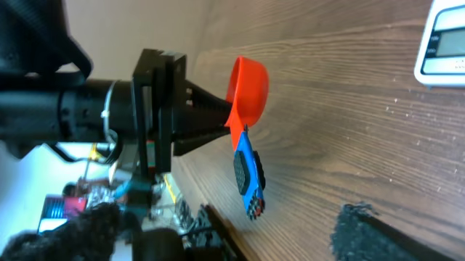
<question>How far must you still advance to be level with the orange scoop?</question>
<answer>Around 4.7 in.</answer>
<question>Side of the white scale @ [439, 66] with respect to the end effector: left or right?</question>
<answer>Right.</answer>
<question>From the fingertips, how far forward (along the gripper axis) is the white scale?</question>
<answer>Around 5.2 in.</answer>
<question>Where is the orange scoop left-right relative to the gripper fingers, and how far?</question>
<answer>0.5 in to the right.</answer>
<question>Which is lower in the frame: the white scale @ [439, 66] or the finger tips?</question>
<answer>The finger tips.</answer>
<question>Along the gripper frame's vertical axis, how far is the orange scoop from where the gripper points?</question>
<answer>0.8 in up.</answer>
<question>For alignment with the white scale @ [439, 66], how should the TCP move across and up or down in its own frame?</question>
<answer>6.9 in to the right, 1.5 in up.</answer>
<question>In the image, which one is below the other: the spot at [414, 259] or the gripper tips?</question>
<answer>The spot at [414, 259].</answer>
